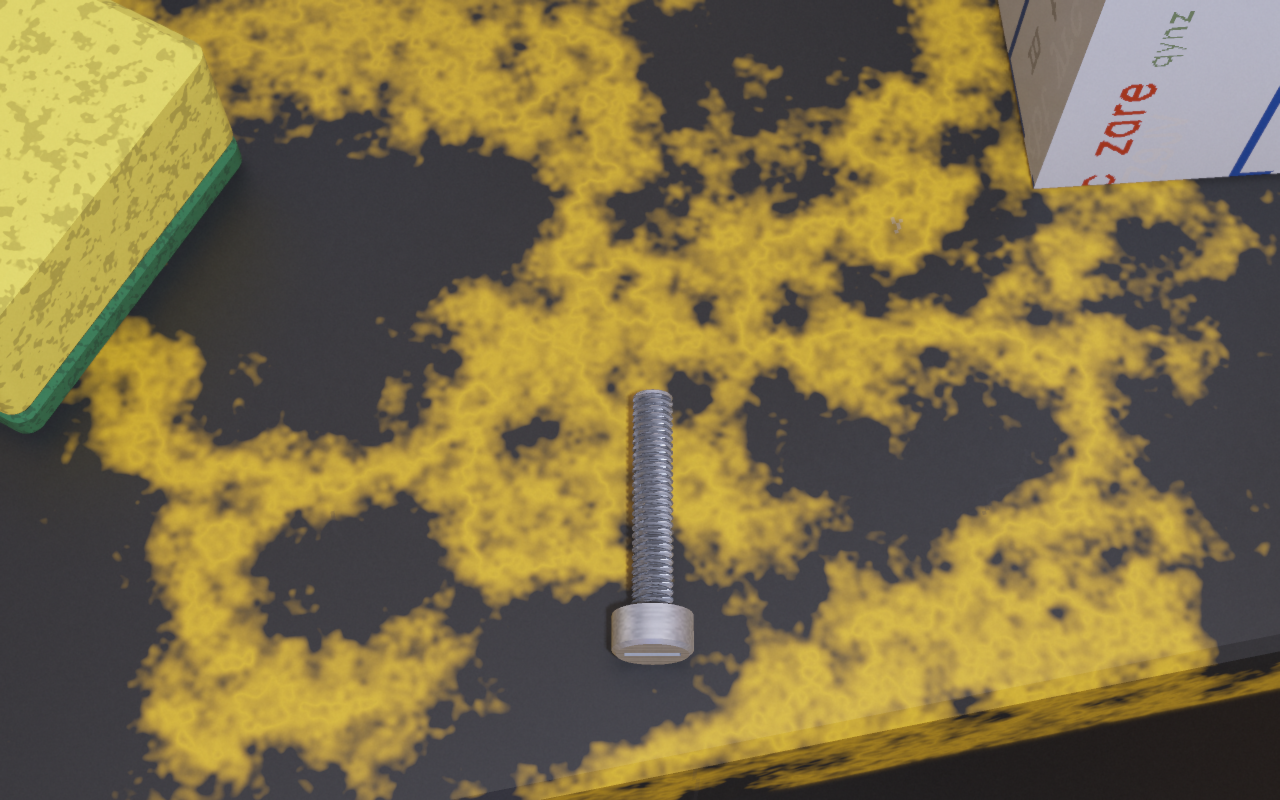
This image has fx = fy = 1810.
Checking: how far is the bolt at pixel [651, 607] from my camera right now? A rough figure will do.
25 cm.

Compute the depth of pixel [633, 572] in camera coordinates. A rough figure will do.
25 cm.

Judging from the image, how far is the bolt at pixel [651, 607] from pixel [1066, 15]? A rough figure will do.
10 cm.

